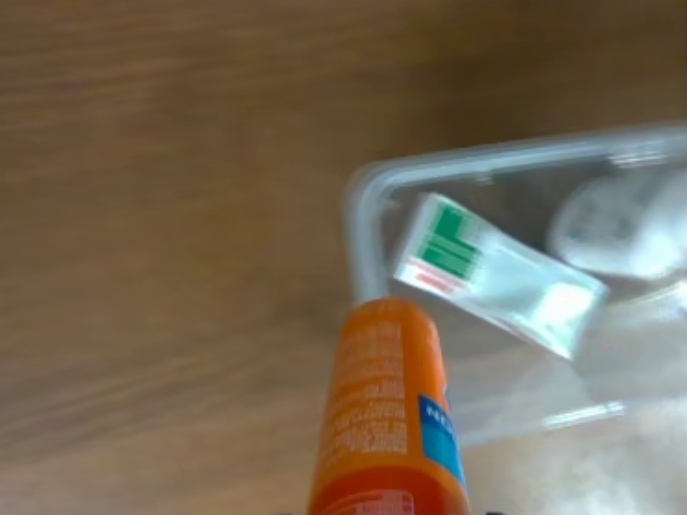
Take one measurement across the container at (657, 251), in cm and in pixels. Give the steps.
Physical size ≈ 18.4 cm
Endpoints: (639, 129), (678, 394)
Apparent size = √((678 − 639)² + (394 − 129)²) = 268 px
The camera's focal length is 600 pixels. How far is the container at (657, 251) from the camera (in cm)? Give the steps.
Distance = focal length × physical size / apparent size = 600 × 18.4 / 268 = 41.2 cm
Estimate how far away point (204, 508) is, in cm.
36.3
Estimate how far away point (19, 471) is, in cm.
33.5
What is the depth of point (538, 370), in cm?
39.7
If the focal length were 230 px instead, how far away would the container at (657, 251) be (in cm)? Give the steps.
Distance = focal length × physical size / apparent size = 230 × 18.4 / 268 = 15.8 cm
